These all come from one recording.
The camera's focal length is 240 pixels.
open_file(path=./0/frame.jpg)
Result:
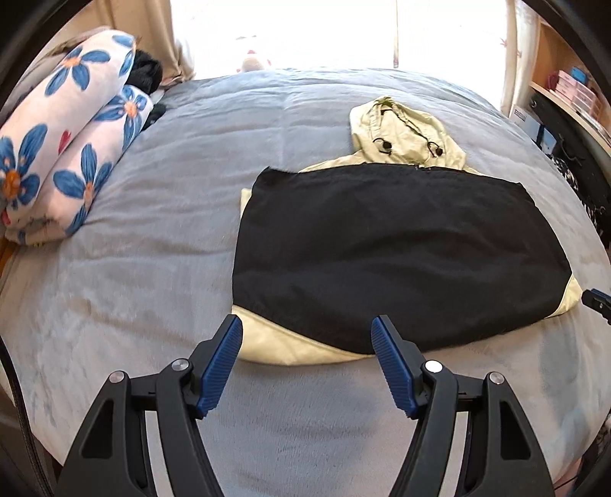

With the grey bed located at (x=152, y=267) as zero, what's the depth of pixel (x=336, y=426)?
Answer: -4.4 inches.
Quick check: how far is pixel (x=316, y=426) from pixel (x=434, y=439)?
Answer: 6.8 inches.
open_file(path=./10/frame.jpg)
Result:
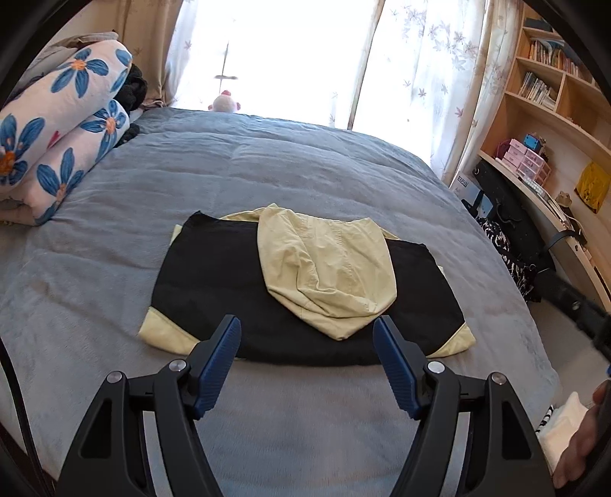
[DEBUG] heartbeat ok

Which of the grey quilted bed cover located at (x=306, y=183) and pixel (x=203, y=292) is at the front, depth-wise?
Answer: Pixel (x=203, y=292).
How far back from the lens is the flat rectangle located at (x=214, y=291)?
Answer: 13.4 inches.
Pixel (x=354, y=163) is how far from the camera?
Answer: 33.0 inches.
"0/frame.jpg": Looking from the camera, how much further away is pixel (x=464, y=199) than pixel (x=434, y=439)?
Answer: 10.4 inches.
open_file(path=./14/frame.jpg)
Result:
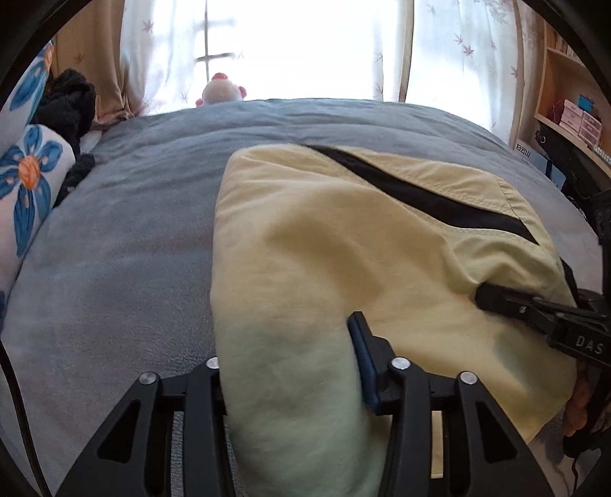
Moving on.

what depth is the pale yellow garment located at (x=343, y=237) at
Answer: 5.0 inches.
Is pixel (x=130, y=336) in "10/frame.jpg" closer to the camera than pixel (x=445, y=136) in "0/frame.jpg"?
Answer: Yes.
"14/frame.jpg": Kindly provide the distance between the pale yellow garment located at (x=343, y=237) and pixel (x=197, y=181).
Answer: 8.9 inches.
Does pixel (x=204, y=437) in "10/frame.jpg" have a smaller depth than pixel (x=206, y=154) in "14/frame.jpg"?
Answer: Yes.
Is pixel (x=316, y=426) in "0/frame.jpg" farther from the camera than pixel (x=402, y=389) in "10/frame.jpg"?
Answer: Yes.
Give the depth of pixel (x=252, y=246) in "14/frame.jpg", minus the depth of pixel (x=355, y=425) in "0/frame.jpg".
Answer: -2.6 inches.
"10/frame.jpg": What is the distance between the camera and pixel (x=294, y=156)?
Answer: 28.9 inches.
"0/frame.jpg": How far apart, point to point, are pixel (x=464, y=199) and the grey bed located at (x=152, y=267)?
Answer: 19.2 inches.
